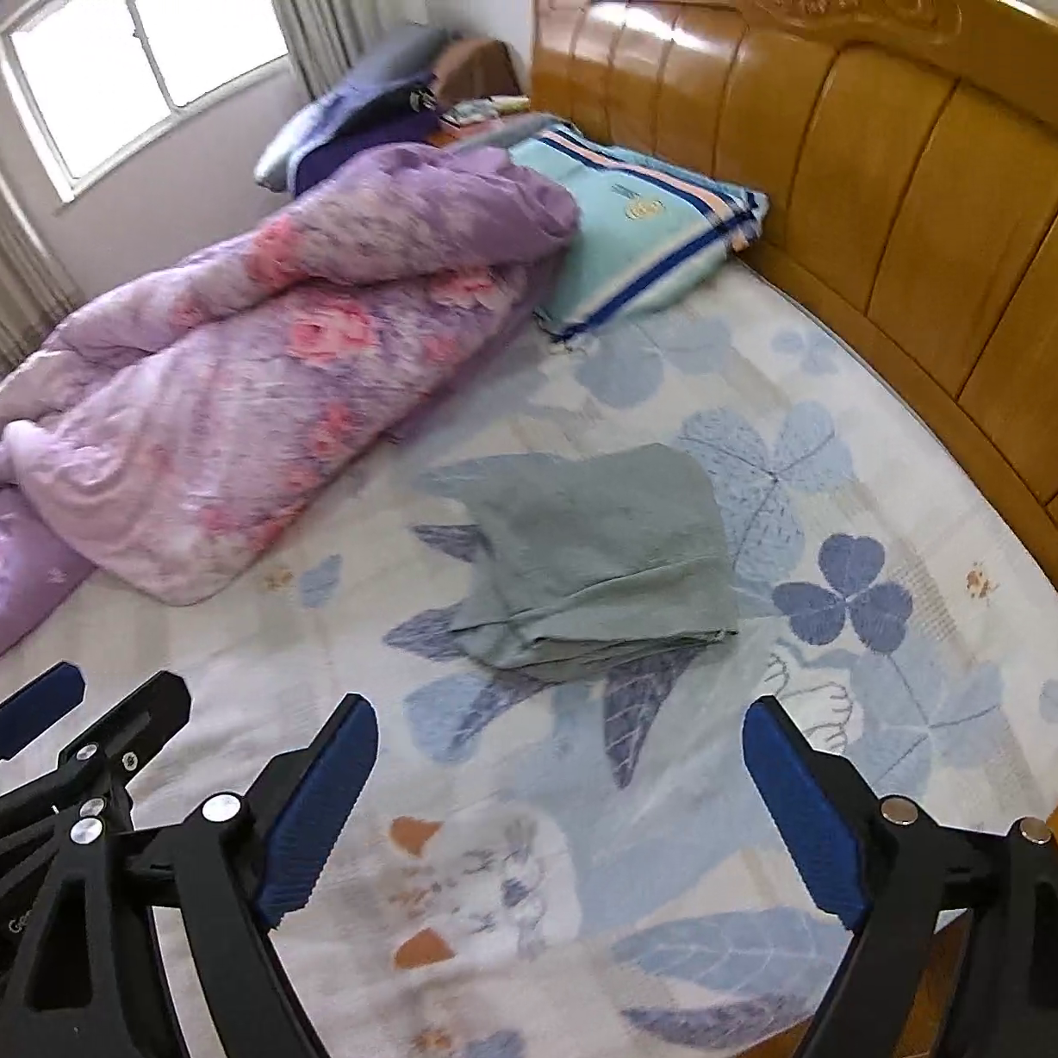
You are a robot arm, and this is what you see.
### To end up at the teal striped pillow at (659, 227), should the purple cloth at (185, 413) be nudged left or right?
right

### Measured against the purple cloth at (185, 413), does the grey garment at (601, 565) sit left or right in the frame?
right

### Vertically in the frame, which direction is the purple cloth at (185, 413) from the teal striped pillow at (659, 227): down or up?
down

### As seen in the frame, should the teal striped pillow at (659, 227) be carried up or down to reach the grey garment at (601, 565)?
down

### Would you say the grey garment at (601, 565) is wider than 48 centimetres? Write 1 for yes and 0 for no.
0

